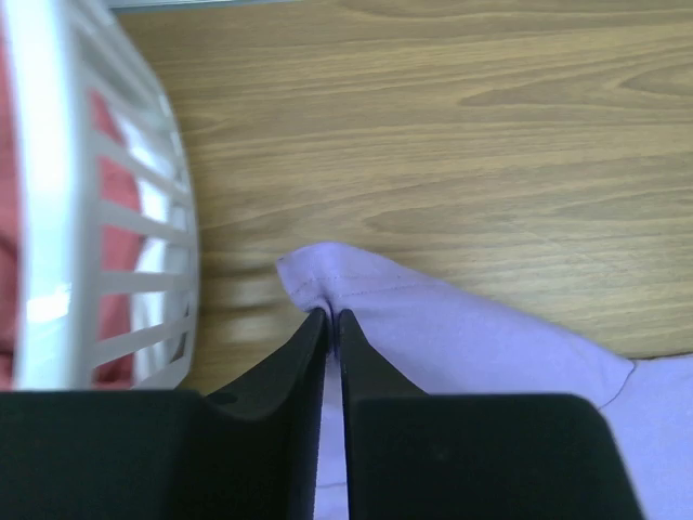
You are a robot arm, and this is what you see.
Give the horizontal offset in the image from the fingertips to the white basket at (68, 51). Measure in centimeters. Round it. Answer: Roughly 6 cm to the left.
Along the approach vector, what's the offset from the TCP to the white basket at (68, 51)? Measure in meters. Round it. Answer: Approximately 0.02 m.
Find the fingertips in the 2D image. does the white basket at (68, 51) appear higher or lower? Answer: The white basket at (68, 51) is higher in the 2D image.
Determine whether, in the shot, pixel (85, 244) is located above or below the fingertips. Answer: Pixel (85, 244) appears above the fingertips in the shot.
